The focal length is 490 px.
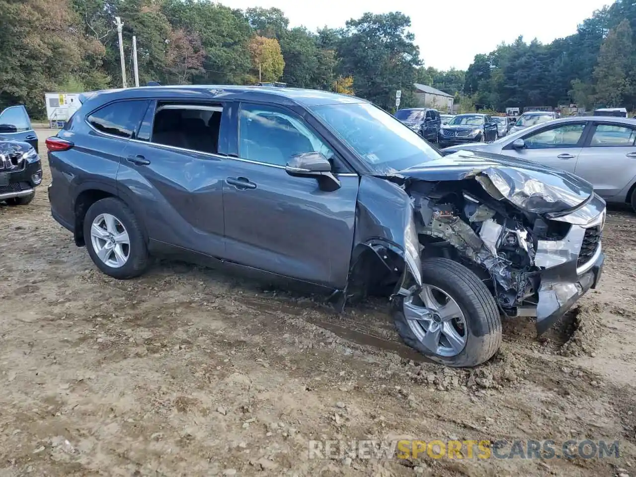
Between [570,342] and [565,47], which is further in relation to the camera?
[565,47]

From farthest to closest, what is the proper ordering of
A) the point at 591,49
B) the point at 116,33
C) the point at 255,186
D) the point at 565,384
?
1. the point at 591,49
2. the point at 116,33
3. the point at 255,186
4. the point at 565,384

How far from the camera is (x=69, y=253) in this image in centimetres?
560

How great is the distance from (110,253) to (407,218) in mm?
3056

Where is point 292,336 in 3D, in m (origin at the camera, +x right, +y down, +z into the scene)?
(-0.20, 0.75, 3.73)

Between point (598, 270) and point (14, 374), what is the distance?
408 cm

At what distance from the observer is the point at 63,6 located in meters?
40.7

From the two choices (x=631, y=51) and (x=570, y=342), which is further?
(x=631, y=51)

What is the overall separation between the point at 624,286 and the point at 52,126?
32376 millimetres

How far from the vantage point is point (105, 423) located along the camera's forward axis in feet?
8.85

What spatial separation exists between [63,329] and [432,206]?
2.97m

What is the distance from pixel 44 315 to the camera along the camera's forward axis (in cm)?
404

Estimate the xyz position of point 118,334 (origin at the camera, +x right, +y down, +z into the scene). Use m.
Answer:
(-1.54, 0.74, 3.74)

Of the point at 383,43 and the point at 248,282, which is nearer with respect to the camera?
the point at 248,282

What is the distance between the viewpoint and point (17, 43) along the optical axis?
37438mm

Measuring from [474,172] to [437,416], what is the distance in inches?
60.8

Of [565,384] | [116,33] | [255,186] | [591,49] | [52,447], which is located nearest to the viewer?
[52,447]

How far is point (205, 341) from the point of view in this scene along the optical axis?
3648 millimetres

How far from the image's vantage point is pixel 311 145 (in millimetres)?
3613

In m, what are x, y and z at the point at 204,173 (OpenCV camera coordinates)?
(-0.93, -0.53, 3.98)

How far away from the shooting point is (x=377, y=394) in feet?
9.89

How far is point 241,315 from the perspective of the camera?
13.4ft

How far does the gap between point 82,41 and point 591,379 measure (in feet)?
177
